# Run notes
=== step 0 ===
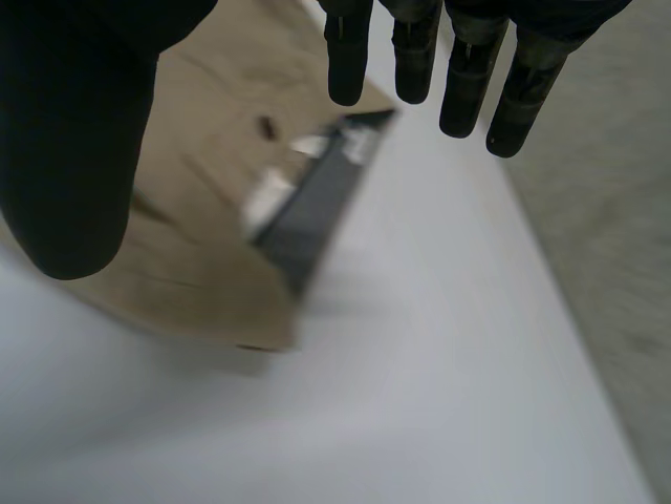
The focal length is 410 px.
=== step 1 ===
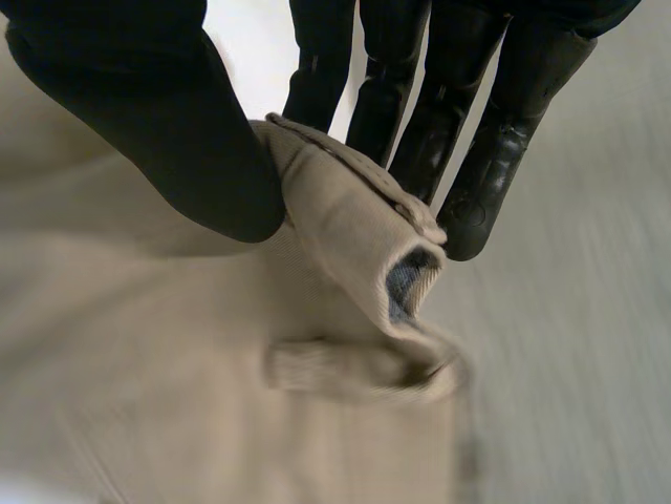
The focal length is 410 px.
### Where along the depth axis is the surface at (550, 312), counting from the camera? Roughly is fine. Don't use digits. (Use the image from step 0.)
twenty-two inches

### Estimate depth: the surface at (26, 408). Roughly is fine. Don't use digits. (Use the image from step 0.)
seven inches

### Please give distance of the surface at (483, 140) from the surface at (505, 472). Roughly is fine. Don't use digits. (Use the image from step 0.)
twenty-two inches

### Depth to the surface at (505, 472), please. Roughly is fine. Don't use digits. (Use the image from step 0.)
thirteen inches

